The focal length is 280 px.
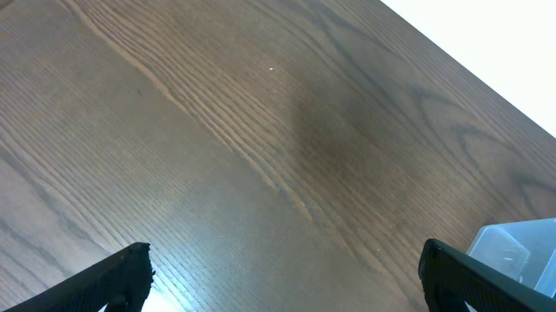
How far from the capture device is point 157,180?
0.358 metres

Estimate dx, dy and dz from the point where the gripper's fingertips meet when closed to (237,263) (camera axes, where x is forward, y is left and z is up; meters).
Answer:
(0.252, 0.051, -0.098)

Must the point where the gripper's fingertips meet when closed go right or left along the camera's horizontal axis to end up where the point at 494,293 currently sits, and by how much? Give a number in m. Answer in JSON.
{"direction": "right", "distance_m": 0.049}

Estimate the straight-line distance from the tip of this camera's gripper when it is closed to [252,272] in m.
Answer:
0.277

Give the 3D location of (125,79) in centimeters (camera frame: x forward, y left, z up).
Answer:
(38.3, 21.1, 10.6)

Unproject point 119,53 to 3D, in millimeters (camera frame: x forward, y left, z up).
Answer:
(390, 224, 145)

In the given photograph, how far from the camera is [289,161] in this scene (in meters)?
0.384

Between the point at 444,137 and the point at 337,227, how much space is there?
216 millimetres

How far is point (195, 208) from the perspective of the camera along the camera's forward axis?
35.6 centimetres

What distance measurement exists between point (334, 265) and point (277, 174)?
0.454 feet

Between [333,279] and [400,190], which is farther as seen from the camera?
[400,190]

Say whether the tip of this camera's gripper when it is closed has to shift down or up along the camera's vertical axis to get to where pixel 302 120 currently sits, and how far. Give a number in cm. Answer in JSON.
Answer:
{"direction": "up", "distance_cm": 8.5}

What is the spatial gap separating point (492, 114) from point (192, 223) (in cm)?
47.6

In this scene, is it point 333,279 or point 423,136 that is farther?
point 423,136

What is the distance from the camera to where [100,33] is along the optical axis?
39.4 centimetres

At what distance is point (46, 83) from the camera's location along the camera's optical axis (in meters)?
0.369

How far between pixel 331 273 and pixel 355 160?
154mm

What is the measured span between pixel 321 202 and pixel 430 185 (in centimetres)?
16.2

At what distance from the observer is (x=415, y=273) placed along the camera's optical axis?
1.216ft

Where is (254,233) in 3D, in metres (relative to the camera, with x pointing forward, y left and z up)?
(0.358, 0.033, -0.098)

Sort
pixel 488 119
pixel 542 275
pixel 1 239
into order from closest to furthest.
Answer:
1. pixel 1 239
2. pixel 542 275
3. pixel 488 119

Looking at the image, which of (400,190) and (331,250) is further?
(400,190)

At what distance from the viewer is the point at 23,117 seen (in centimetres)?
35.6

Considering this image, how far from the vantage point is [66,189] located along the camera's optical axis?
34.3cm

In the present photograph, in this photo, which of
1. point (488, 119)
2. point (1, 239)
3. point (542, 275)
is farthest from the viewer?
point (488, 119)

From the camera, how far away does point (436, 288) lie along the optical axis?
85 millimetres

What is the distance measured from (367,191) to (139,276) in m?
0.342
